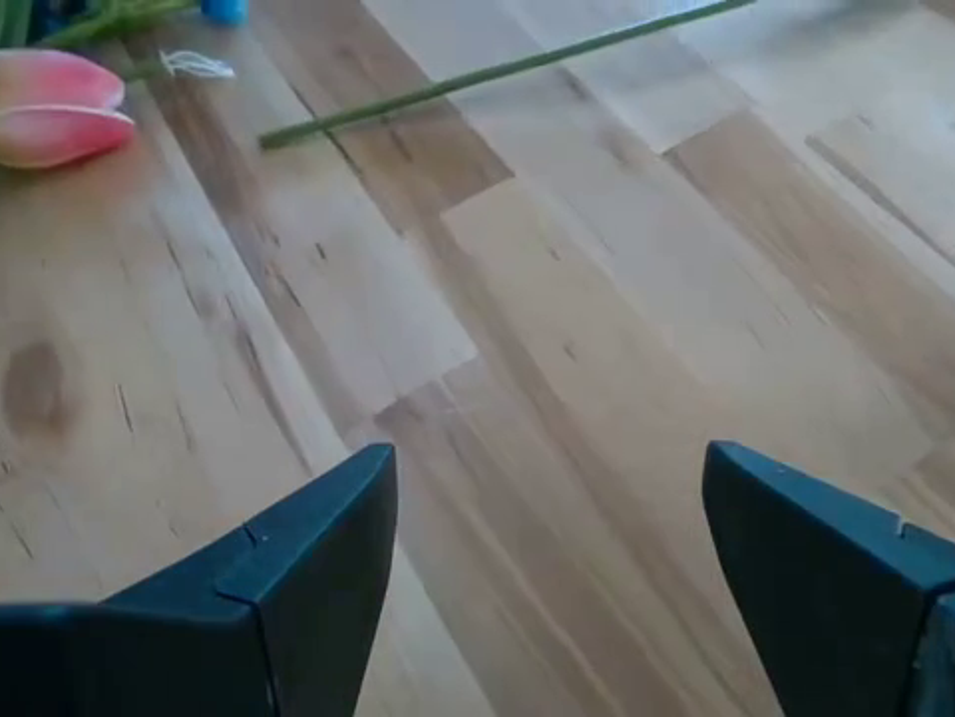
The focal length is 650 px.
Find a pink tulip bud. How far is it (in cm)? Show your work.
Position in the image: (42, 118)
Edges: (47, 50), (47, 166)
Size in pixels = 166 - 50 = 116 px
Actual size ≈ 3.5 cm
Distance from the camera = focal length · actual size / size in pixels = 650 · 3.5 / 116 = 19.6 cm
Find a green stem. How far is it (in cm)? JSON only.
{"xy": [450, 86], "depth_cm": 22.9}
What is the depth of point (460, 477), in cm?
16.3
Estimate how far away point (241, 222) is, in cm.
20.3
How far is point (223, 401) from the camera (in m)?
0.17
